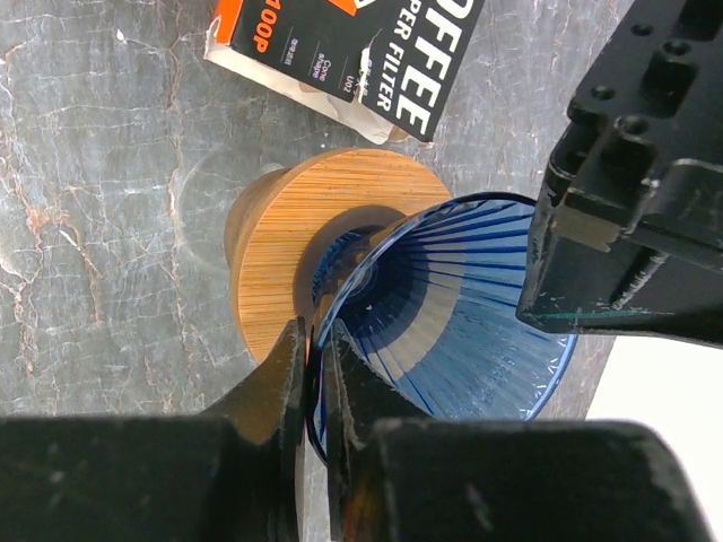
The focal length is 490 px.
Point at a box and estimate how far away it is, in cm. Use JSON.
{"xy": [360, 57], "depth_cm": 25.5}
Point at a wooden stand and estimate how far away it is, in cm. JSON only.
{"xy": [351, 189], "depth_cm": 18.3}
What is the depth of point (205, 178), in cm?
29.4
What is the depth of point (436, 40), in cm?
27.6
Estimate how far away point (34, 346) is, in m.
0.277
